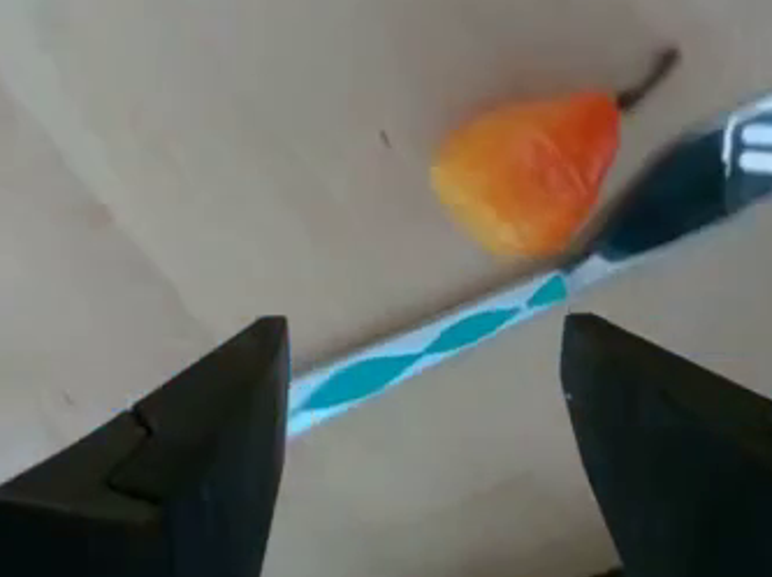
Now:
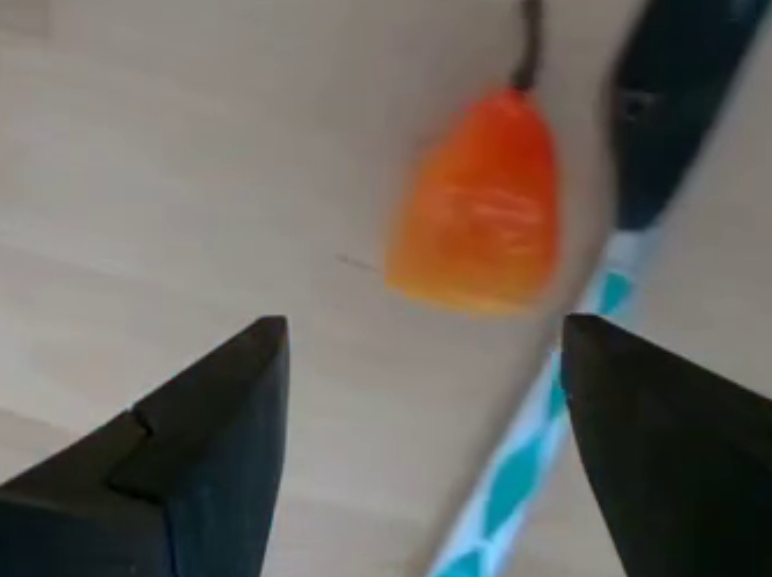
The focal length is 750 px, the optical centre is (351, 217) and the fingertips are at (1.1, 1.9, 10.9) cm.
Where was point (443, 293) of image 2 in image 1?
[480, 208]
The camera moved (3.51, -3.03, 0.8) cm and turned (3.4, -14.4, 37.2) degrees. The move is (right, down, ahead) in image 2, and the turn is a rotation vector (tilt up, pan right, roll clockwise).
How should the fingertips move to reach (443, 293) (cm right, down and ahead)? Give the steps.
Match in image 1: (480, 208)
Lens distortion: small
Without the rotation = (480, 208) rotated by (-3.4, 14.4, -37.2) degrees = (652, 107)
Disparity in x = 652 - 443 = 209 px
Pixels from centre = 652 - 351 = 301 px
Depth = (focal length · move right - pixels from centre · move ahead) / disparity = (750 · 3.51 - 301 · 0.8) / 209 = (2632.5 - 240.8) / 209 = 2391.7 / 209 = 11.4 cm
Right of the camera = (x - centre x) · depth / focal length = (443 - 351) · 11.4 / 750 = 1.4 cm
Down from the camera = (y - centre y) · depth / focal length = (293 - 217) · 11.4 / 750 = 1.2 cm
From the fingertips = (right, down, depth) - fingertips = (1.4, 1.2, 11.4) - (1.1, 1.9, 10.9) = (0.3, -0.7, 0.5) cm
Between the fingers? maybe
